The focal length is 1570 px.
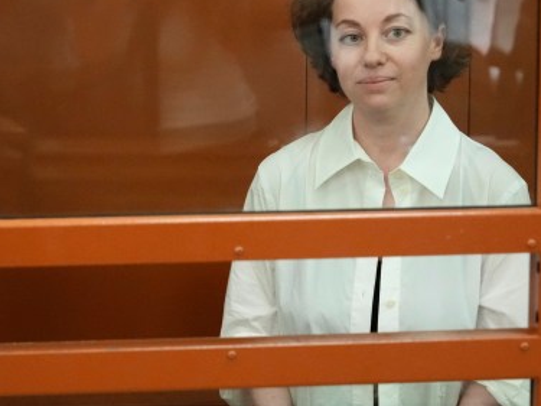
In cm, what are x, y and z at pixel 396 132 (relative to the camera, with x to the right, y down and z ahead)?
(19, -11, 246)

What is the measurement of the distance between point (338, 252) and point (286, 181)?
0.13 metres

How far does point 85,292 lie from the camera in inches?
94.0

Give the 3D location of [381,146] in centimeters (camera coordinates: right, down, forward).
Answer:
(17, -9, 245)

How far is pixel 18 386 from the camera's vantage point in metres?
2.34

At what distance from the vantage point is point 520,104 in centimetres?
250

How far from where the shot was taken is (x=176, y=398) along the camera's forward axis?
95.9 inches

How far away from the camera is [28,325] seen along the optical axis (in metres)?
2.37

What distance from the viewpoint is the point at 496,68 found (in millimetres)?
2487

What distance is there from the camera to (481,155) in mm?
2490

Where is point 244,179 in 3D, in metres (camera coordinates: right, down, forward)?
(-0.04, -0.04, 2.40)

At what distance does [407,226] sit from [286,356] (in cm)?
27

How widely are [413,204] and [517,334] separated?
27 centimetres

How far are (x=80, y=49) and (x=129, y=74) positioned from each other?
82 mm

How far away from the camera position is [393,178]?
246 cm

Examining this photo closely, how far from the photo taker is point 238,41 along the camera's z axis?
7.79 ft

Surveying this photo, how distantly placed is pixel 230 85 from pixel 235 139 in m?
0.08

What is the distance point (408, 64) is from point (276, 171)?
265mm
